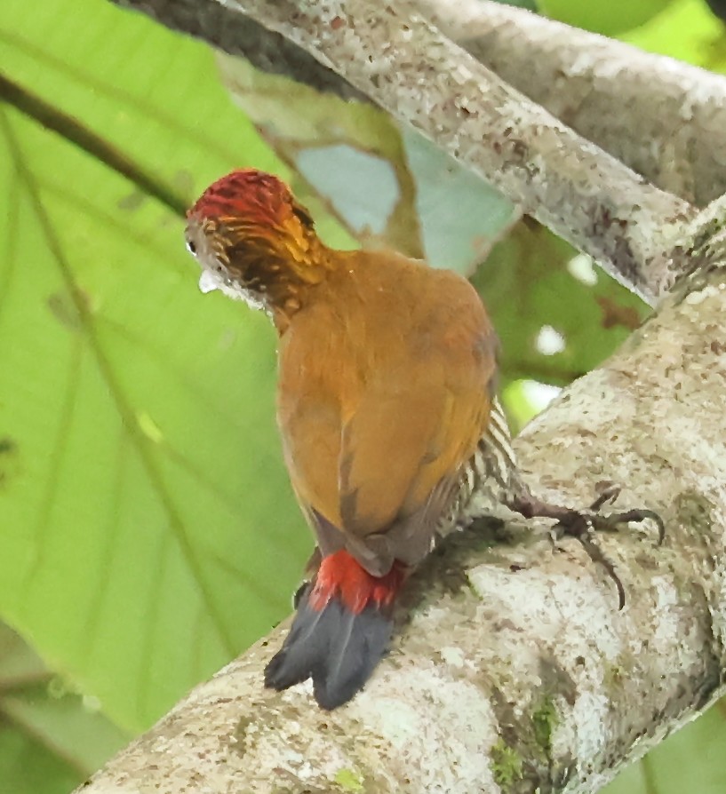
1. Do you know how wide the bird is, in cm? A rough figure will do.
6 centimeters.
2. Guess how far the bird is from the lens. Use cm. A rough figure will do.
42 centimeters.
